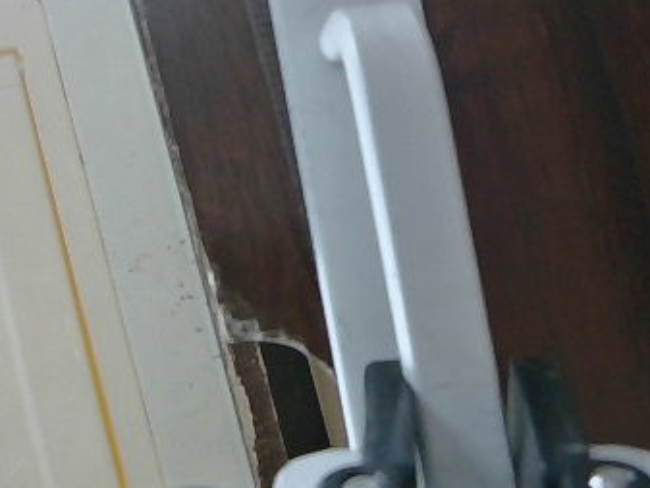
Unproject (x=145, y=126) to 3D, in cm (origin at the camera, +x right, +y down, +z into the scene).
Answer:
(-6.0, -3.9, 30.6)

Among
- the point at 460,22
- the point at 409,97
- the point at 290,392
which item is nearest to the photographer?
the point at 409,97

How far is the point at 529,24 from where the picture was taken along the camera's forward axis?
9.04 inches

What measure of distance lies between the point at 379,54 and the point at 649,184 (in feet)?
0.656

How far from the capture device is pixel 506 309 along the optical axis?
265 mm

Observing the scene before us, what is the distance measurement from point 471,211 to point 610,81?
0.336 feet

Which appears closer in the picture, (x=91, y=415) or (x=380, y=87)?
(x=380, y=87)

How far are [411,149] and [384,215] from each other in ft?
0.037

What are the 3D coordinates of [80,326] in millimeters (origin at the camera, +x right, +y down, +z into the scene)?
(-79, 27, 304)

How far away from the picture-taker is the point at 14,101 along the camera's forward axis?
304 mm

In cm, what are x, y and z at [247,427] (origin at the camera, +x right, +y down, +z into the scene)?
(-2.4, 5.9, 29.9)

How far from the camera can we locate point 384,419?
131 mm

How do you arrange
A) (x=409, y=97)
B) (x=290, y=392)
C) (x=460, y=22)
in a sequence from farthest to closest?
(x=290, y=392), (x=460, y=22), (x=409, y=97)

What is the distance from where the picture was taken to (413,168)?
0.470 ft

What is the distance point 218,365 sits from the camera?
0.304m

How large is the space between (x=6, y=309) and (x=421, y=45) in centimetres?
20.4

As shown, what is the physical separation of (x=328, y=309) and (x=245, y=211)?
0.198 ft

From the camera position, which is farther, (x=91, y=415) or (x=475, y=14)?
(x=91, y=415)

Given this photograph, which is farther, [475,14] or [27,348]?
[27,348]

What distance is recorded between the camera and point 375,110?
0.144 m

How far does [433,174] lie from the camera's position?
14.3 centimetres

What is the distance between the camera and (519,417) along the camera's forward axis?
14.1 cm

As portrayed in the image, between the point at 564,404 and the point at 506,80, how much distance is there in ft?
0.393
